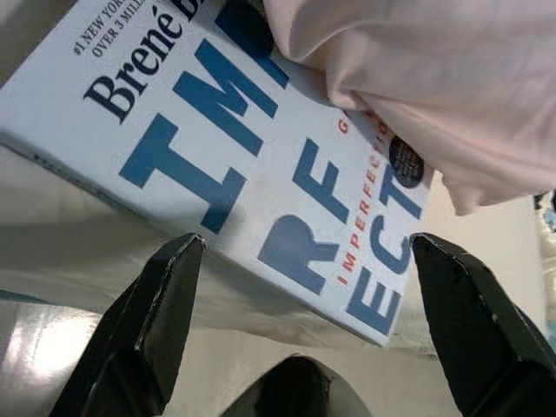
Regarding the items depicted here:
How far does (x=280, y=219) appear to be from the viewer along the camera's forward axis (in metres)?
0.148

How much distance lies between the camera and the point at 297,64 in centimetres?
16.3

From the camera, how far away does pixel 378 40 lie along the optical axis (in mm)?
137

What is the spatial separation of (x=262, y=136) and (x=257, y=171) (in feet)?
0.050

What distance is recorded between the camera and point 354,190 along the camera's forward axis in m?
0.177

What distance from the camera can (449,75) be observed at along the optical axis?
0.154m

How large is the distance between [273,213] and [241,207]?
0.049 feet

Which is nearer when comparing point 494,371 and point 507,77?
point 494,371

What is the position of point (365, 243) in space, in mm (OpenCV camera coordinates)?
(43, 18, 180)

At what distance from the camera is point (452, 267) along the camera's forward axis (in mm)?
89

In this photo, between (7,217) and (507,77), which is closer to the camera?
(7,217)

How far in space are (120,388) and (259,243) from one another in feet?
0.259

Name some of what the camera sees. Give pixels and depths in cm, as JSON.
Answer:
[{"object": "book", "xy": [261, 166], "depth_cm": 14.5}]

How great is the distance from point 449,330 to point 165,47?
0.125 meters

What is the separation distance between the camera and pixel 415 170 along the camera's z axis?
21.7cm

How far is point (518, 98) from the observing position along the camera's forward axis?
0.550 feet

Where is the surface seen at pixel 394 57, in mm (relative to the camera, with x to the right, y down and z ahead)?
(47, -62, 146)

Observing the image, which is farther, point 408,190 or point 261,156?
point 408,190
